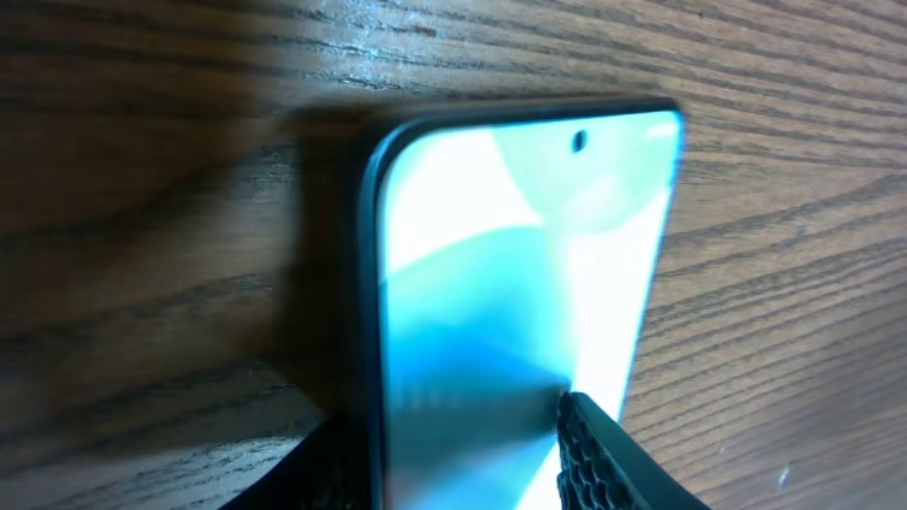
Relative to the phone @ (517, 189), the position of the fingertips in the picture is lower.
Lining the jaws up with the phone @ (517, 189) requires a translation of 0.012 m right and 0.048 m up.
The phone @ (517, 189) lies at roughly 0.079 m from the camera.
